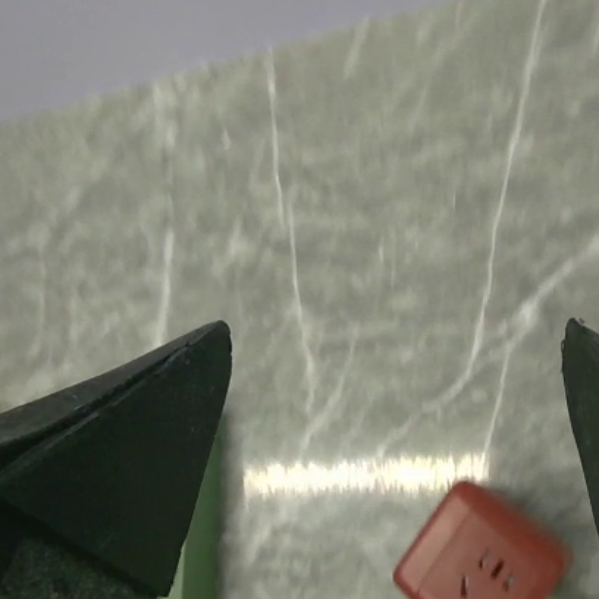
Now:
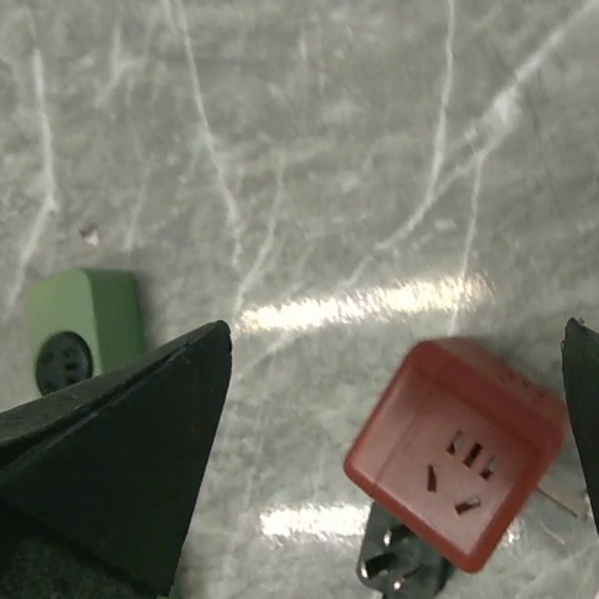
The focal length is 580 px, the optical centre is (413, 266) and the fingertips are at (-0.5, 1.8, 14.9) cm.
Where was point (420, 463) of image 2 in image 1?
[455, 574]
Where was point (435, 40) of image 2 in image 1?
[480, 259]
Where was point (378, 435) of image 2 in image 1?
[423, 548]
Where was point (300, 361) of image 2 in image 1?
[351, 497]
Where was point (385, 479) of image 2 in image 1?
[426, 587]
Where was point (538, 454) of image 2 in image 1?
[545, 577]
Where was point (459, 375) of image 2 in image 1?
[487, 508]
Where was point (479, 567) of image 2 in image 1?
out of view
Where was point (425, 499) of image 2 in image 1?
out of view
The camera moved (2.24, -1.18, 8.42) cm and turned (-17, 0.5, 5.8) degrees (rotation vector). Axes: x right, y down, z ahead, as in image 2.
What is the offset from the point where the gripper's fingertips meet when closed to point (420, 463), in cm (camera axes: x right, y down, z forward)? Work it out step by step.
In image 1: (455, 574)
Lens distortion: small
With the camera's turn undone = (455, 574) rotated by (17, -0.5, -5.8) degrees = (466, 374)
Parallax in y = 374 - 463 = -89 px
Pixels from centre = 374 - 266 = 108 px
Depth = (focal length * move down - pixels from centre * move ahead) / parallax = (580 * (-1.18) - 108 * 8.42) / (-89) = (-684.4 - 909.36) / (-89) = -1593.76 / (-89) = 17.9 cm
Right of the camera = (x - centre x) * depth / focal length = (420 - 413) * 17.9 / 580 = 0.2 cm
Down from the camera = (y - centre y) * depth / focal length = (463 - 266) * 17.9 / 580 = 6.1 cm
From the fingertips = (right, down, depth) - fingertips = (0.2, 6.1, 17.9) - (-0.5, 1.8, 14.9) = (0.7, 4.3, 3.0) cm
Between the fingers? no
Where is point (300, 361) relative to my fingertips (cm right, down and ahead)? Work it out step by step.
In image 1: (351, 497)
Lens distortion: small
With the camera's turn undone = (351, 497) rotated by (17, -0.5, -5.8) degrees = (364, 319)
Parallax in x = 364 - 300 = 64 px
Pixels from centre = 364 - 413 = -49 px
Depth = (focal length * move right - pixels from centre * move ahead) / parallax = (580 * 2.24 - (-49) * 8.42) / 64 = (1299.2 - (-412.58)) / 64 = 1711.78 / 64 = 26.7 cm
Right of the camera = (x - centre x) * depth / focal length = (300 - 413) * 26.7 / 580 = -5.2 cm
Down from the camera = (y - centre y) * depth / focal length = (361 - 266) * 26.7 / 580 = 4.4 cm
From the fingertips = (right, down, depth) - fingertips = (-5.2, 4.4, 26.7) - (-0.5, 1.8, 14.9) = (-4.7, 2.6, 11.8) cm
Between the fingers? no
